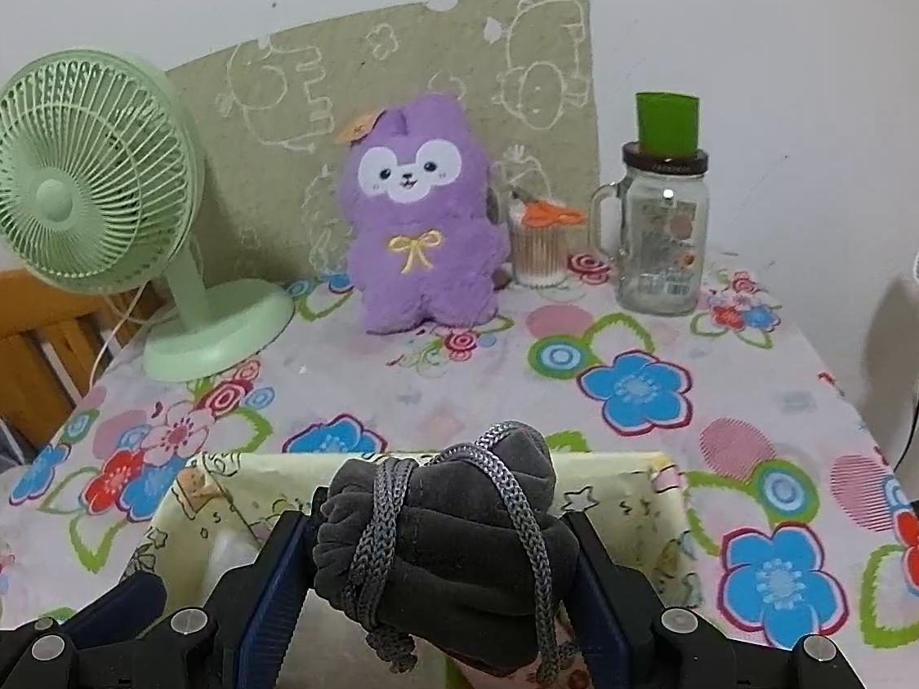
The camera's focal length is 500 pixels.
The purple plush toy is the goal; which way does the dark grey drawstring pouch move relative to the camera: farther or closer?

Farther.

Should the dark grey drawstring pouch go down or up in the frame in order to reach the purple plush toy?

Up.

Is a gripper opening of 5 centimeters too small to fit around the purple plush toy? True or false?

True.

